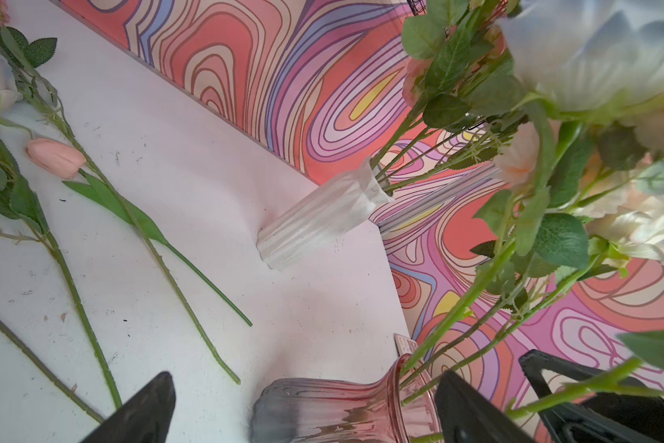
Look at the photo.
Suppose a detector swapped the horizontal pixel positions of the white vase and the pink bud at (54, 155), with x growing rightward. Would the x-value it gives the pink bud be too small or too large?
Answer:
too large
If someone subtracted the length of the white vase from the length of the pink bud and got a positive number, did they make an error?
Answer:
yes
True or false: from the camera, it is false that the pink bud is right of the white vase?
Answer:
true
